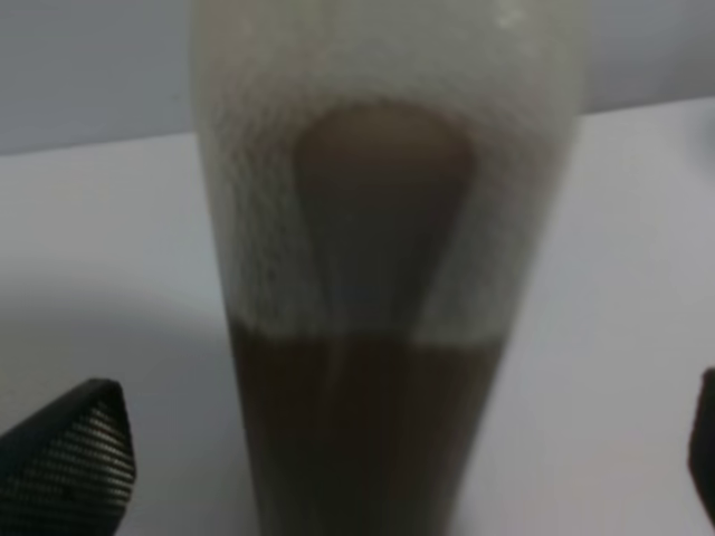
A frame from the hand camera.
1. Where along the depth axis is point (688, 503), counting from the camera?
178mm
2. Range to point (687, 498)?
179mm
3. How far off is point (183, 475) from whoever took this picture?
168mm
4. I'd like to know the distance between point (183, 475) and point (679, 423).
139mm
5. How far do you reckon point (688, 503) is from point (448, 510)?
63mm
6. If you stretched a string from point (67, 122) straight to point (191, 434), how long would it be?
160mm
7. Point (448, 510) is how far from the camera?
173mm
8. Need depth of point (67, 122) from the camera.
276mm
